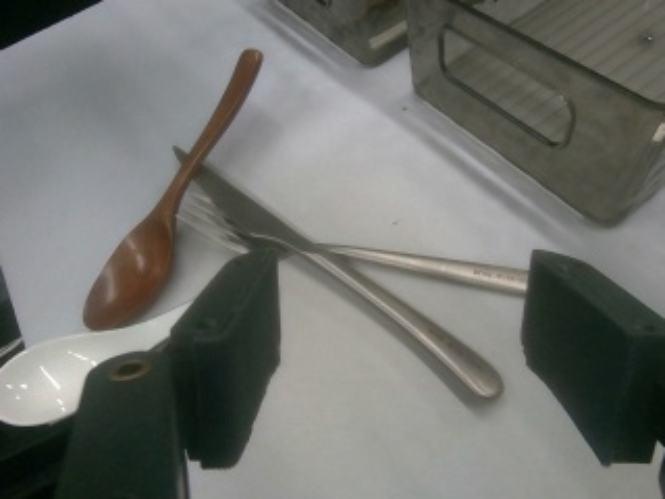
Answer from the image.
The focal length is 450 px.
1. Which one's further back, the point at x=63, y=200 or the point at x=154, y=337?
The point at x=63, y=200 sits farther back.
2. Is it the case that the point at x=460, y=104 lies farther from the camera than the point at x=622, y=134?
Yes
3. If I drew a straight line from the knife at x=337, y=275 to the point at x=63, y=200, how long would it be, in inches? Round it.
Estimated: 8in.
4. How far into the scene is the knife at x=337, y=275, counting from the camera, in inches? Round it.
Roughly 9in from the viewpoint.
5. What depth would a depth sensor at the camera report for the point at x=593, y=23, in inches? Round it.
I'd estimate 11in.
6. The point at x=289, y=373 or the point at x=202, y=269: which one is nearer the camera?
The point at x=289, y=373 is closer.
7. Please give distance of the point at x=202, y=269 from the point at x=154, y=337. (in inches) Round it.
Close to 2in.
